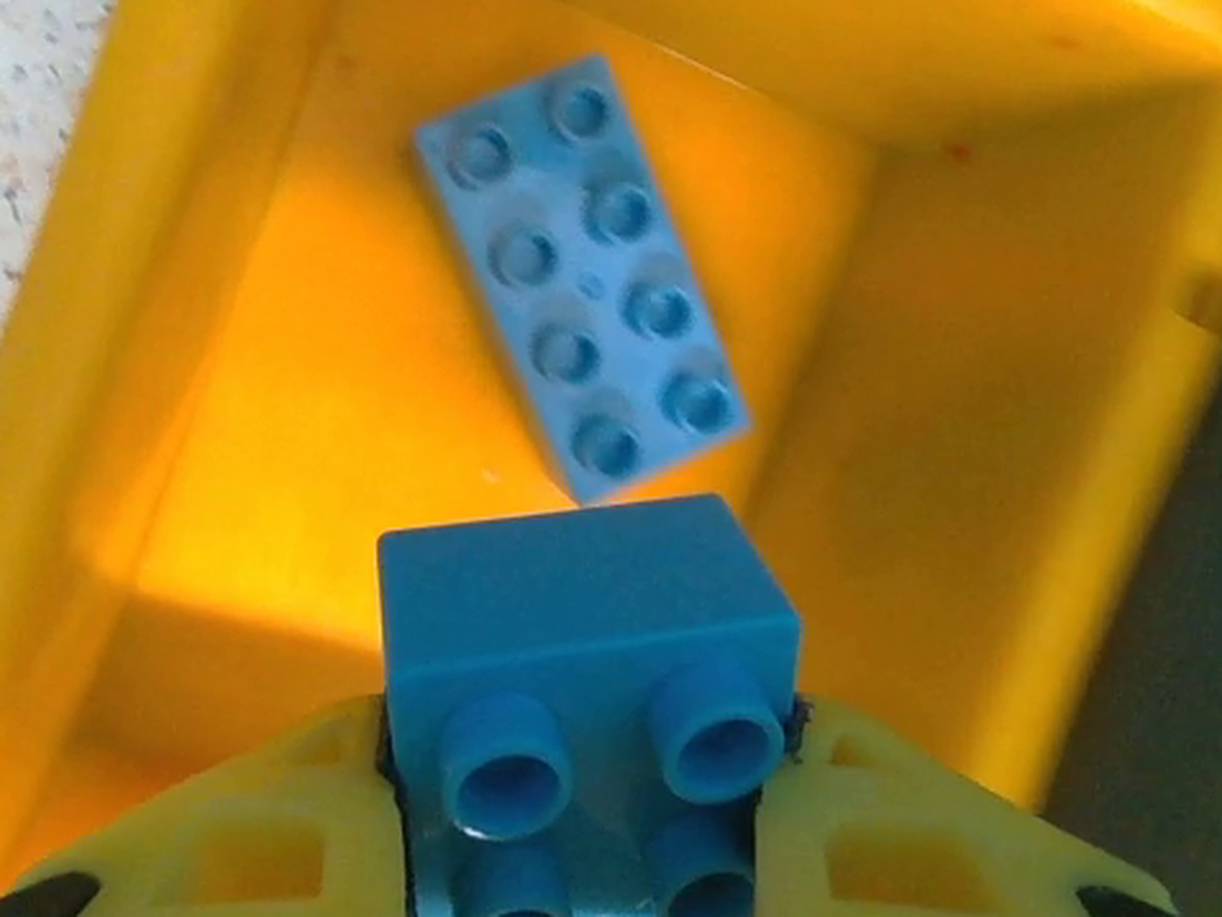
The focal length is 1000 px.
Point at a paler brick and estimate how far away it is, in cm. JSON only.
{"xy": [582, 275], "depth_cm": 15.2}
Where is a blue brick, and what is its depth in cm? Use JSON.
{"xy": [582, 623], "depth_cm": 7.2}
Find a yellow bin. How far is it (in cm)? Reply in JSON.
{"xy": [977, 37], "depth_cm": 12.3}
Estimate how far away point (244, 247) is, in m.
0.152
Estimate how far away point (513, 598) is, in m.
0.076
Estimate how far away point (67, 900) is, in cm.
5.9
